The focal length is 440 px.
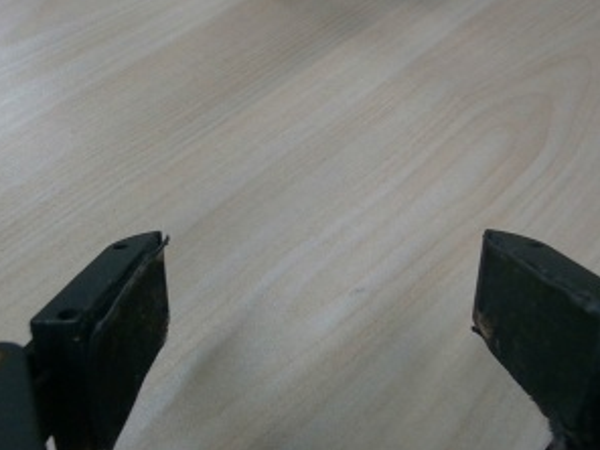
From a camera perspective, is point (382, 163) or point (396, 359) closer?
point (396, 359)

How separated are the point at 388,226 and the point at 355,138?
0.121ft

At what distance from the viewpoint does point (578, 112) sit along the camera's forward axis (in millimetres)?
163

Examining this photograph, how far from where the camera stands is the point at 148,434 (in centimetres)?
10.8

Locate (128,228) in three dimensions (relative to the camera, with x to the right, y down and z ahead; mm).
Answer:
(-55, 1, 139)

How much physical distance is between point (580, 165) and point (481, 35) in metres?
0.071

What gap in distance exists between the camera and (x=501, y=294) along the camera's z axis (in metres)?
0.088

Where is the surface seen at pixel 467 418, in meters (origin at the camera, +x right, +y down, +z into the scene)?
(0.041, 0.048, 0.110)

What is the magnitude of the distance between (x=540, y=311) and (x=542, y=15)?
16.8 centimetres

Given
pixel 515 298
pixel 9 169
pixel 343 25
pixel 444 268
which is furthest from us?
pixel 343 25

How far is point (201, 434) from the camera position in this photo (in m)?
0.108

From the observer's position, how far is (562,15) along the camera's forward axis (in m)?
0.192

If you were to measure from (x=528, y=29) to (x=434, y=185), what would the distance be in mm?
96

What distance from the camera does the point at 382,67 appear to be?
0.176 m

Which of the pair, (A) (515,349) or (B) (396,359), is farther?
(B) (396,359)

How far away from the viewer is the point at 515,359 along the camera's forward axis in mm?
85

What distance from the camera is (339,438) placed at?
108mm

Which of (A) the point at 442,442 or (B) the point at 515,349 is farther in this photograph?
(A) the point at 442,442

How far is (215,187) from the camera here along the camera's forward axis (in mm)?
146

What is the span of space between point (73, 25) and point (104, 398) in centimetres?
18.5

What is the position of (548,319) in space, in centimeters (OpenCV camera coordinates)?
(4.2, 1.6, 7.5)

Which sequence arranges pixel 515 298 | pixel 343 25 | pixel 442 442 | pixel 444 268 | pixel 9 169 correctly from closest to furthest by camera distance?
pixel 515 298 < pixel 442 442 < pixel 444 268 < pixel 9 169 < pixel 343 25

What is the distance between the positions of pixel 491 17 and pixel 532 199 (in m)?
0.096
